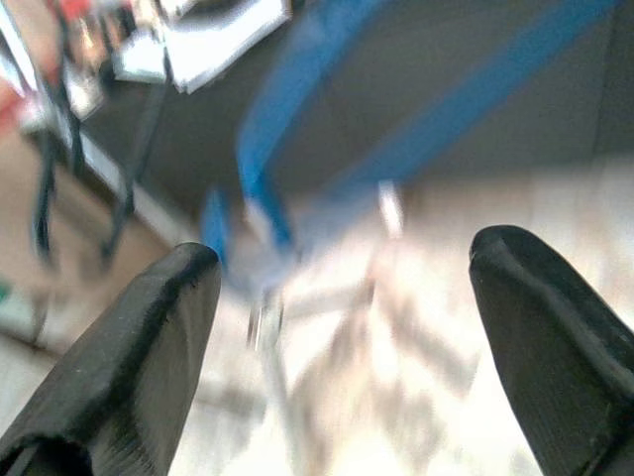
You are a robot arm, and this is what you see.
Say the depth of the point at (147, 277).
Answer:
0.079 meters or so.
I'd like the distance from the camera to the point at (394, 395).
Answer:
0.797 meters or so.
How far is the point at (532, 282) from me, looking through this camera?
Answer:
It's roughly 0.075 meters from the lens.
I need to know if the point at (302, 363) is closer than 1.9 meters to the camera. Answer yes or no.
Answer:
yes
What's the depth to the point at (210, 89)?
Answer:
Its depth is about 0.698 meters.
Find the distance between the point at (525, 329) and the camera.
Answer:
Roughly 0.076 meters.
